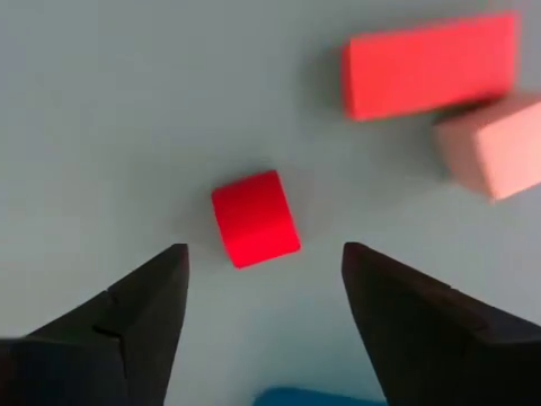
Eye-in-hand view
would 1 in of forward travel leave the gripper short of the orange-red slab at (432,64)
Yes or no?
Yes.
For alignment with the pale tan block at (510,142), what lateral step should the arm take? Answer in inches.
3 to the right
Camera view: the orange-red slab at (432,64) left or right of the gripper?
right
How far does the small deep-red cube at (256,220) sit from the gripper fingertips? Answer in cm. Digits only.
4
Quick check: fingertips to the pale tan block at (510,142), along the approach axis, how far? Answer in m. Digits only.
0.03
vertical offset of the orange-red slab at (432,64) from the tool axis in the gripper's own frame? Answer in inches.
2 up
